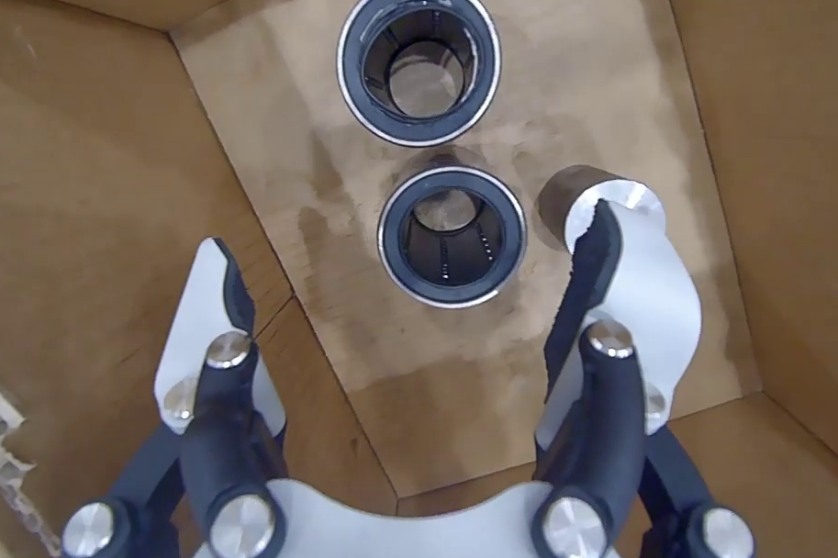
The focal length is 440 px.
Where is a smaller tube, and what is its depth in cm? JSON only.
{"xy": [452, 236], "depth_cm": 20.5}
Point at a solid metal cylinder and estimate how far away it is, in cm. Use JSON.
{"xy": [563, 203], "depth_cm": 17.4}
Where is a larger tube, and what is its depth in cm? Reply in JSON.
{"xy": [418, 60], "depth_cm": 19.5}
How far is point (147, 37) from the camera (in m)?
0.183
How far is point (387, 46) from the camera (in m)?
0.155
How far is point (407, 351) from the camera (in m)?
0.236
